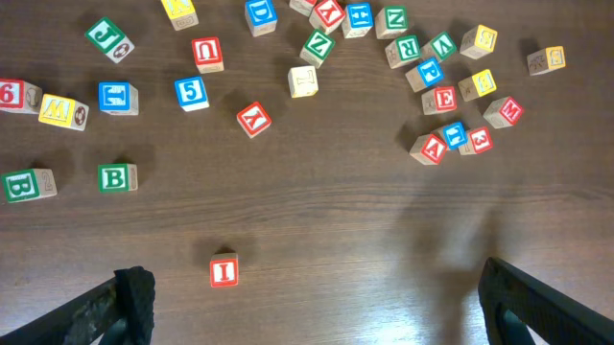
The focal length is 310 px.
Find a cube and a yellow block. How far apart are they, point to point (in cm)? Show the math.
Cube: pixel (20, 94), depth ≈ 32.1 cm
Yellow block: pixel (56, 105), depth ≈ 32.5 cm
Offset in the image plane ≈ 3.4 cm
Depth offset = 32.5 - 32.1 = 0.4 cm
Distance = sqrt(offset in the image plane^2 + depth offset^2) = sqrt(3.4^2 + 0.4^2) = 3.4 cm
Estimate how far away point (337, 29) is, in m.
0.416
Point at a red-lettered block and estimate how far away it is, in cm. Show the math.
Pixel: (224, 262)
Opposite edges: (224, 254), (224, 286)
Size in pixels = 286 - 254 = 32 px
Real size ≈ 3.6 cm
Distance = focal length * real size / size in pixels = 310 * 3.6 / 32 = 34.9 cm
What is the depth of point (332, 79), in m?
0.415
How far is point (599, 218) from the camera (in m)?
0.498
